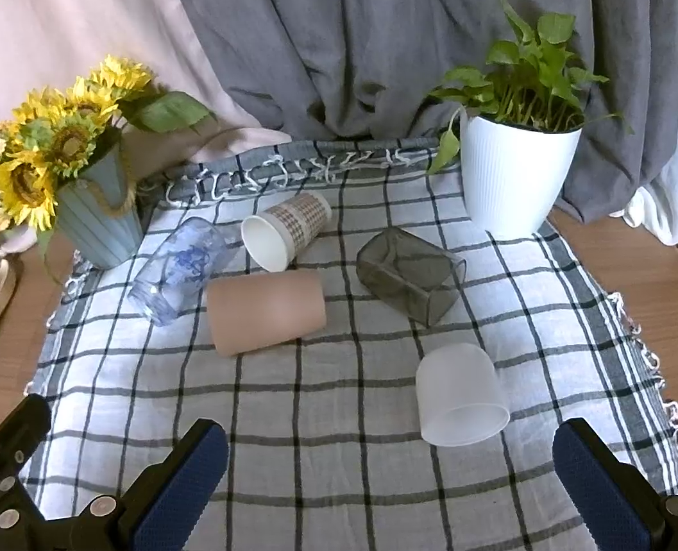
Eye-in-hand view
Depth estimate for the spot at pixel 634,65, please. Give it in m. Approximately 0.31 m.
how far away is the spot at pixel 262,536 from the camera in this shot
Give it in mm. That's 258 mm.
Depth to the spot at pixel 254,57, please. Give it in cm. The spot at pixel 254,57 sits about 46 cm away.
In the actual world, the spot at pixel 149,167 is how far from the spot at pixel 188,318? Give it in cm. Estimated: 30 cm.
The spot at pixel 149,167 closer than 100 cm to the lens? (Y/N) Y.
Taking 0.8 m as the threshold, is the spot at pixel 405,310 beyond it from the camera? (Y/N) N.
